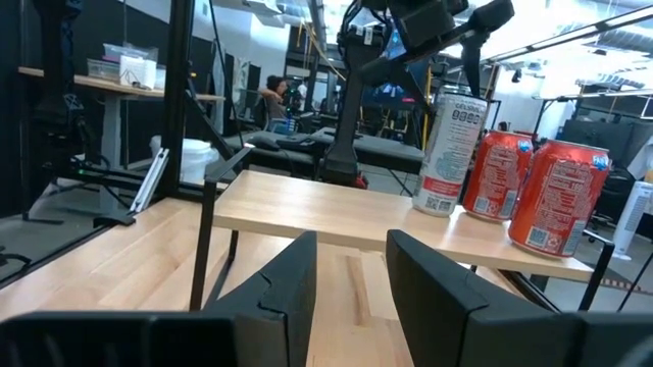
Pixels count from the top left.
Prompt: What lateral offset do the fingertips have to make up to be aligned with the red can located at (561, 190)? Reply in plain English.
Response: About 223 millimeters to the right.

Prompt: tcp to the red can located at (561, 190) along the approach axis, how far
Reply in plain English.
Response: 205 millimeters or so.

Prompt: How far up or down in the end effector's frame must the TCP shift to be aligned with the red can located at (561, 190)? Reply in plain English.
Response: Shift 63 millimeters down.

